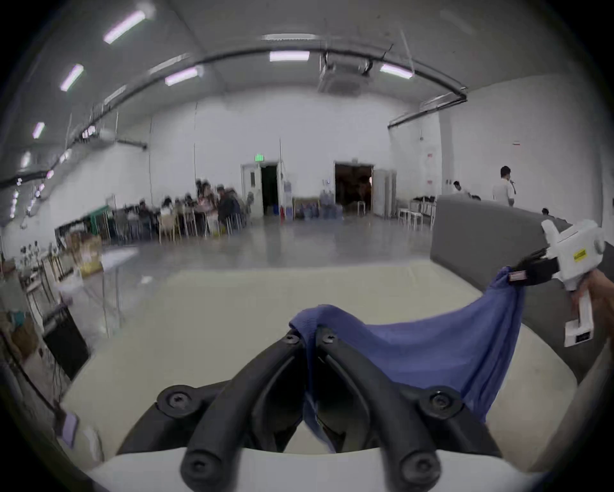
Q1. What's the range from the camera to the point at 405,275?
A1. approx. 1.044 m

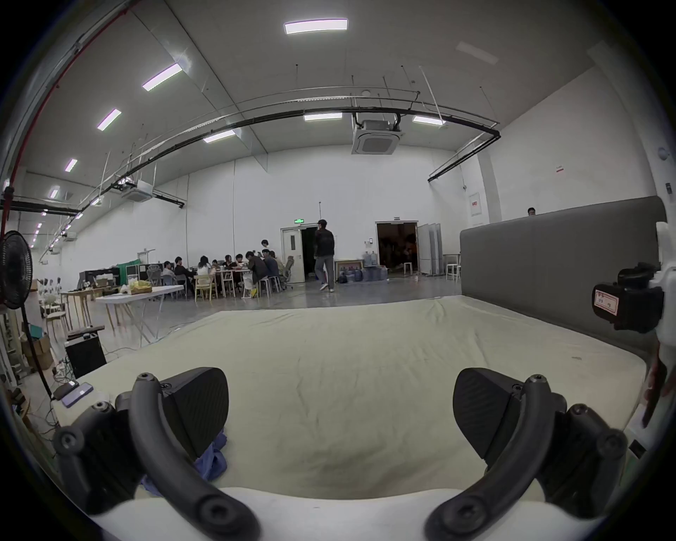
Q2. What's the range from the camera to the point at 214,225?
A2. approx. 6.971 m

